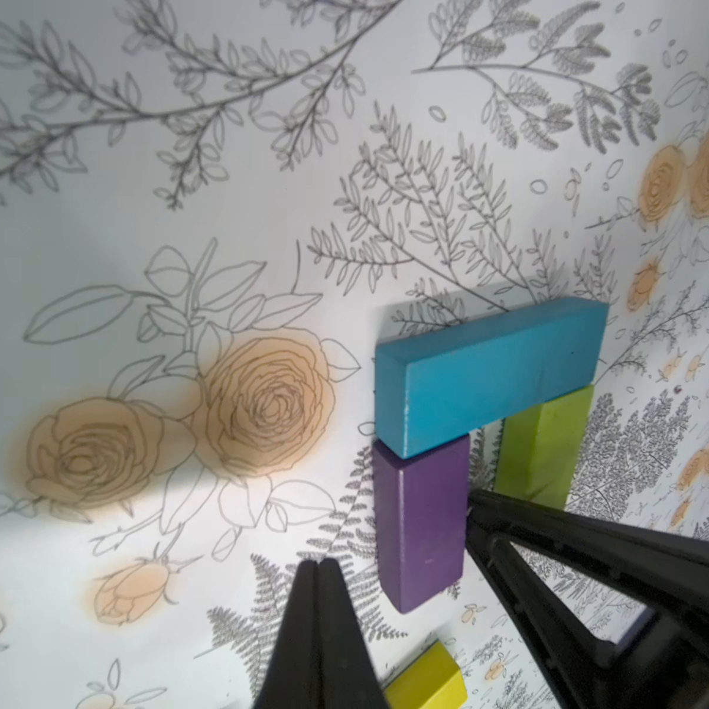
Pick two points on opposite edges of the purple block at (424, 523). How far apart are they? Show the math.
True span ≈ 3.1 cm
Edges: (375, 526), (465, 522)
Span in pixels = sqrt((465 - 375)^2 + (526 - 522)^2) = 90 px
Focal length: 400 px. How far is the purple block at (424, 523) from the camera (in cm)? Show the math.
Distance = focal length * true span / span in pixels = 400 * 3.1 / 90 = 13.8 cm
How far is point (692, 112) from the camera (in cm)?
15.2
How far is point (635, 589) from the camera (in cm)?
12.2
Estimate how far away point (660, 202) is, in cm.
16.0
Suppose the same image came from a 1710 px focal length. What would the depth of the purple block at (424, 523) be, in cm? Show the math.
Distance = focal length * true span / span in pixels = 1710 * 3.1 / 90 = 58.9 cm
